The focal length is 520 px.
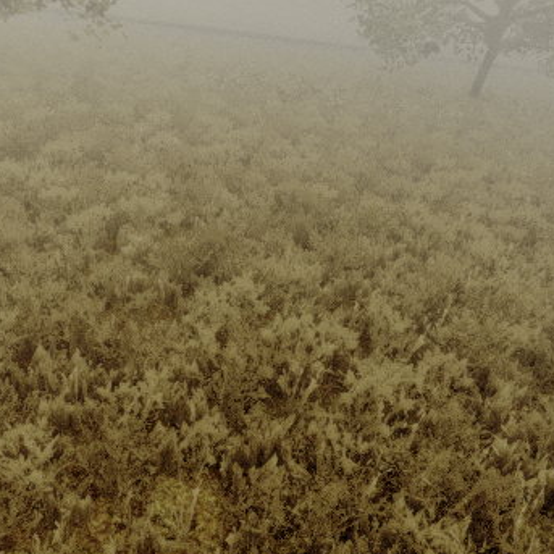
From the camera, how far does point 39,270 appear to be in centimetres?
540

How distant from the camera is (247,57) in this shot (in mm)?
24002

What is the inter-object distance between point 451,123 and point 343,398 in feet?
46.5

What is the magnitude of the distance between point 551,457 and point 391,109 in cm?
1400

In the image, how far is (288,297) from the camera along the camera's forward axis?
20.2 feet

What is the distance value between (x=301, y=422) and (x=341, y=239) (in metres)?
2.91

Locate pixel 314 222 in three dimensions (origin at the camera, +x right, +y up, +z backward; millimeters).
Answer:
(532, 875, -7927)

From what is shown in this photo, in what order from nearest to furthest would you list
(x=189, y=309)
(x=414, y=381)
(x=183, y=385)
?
(x=183, y=385), (x=414, y=381), (x=189, y=309)

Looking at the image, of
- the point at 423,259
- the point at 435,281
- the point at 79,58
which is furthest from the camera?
the point at 79,58

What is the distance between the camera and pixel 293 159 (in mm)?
10015

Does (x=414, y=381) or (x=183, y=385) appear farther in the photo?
(x=414, y=381)

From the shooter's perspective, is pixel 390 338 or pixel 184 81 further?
pixel 184 81

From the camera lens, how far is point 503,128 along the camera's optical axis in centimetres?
1668

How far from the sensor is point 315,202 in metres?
8.18

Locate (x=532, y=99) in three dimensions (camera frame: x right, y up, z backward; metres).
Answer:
(12.34, 8.86, -26.16)

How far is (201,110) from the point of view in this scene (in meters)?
12.8

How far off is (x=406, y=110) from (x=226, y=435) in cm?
1638

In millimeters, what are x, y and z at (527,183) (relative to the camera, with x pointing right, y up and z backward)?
(5336, 2113, -11768)

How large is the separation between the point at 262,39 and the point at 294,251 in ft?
97.6

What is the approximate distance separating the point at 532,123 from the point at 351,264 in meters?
17.2

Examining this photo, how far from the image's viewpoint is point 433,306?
265 inches

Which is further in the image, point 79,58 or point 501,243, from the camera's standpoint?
point 79,58

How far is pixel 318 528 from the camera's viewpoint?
3650 mm
